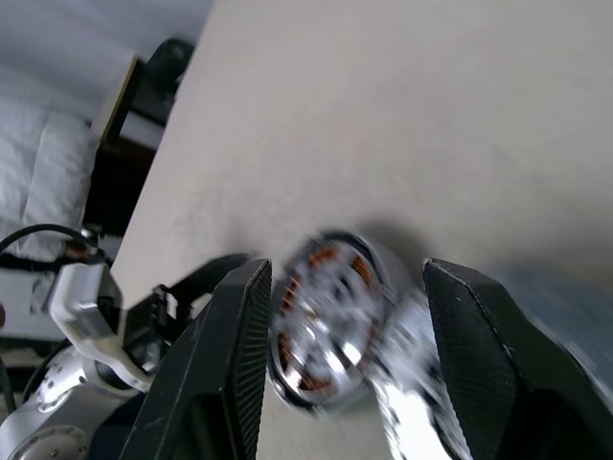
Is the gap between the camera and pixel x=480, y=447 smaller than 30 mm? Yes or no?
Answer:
no
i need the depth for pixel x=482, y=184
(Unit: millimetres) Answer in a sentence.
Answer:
The range from the camera to pixel x=482, y=184 is 157 mm.
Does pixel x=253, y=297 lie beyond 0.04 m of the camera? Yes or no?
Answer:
yes
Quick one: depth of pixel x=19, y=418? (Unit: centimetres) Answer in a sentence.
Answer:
Pixel x=19, y=418 sits 27.5 cm from the camera.
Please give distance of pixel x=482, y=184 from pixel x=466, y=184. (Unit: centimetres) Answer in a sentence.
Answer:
The real-world distance between pixel x=482, y=184 and pixel x=466, y=184 is approximately 0.7 cm.
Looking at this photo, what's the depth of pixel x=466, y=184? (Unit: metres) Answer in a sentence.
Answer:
The range from the camera to pixel x=466, y=184 is 0.162 m.
